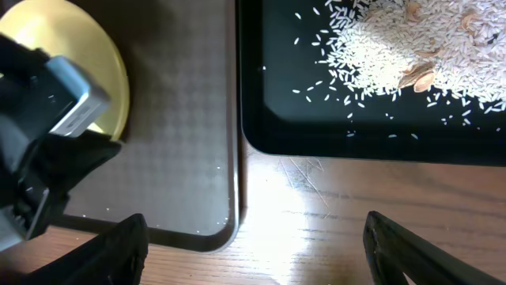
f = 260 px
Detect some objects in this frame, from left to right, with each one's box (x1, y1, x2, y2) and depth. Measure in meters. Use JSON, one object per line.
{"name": "yellow plate", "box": [0, 0, 130, 140], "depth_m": 0.279}
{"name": "black tray", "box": [237, 0, 506, 165], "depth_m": 0.238}

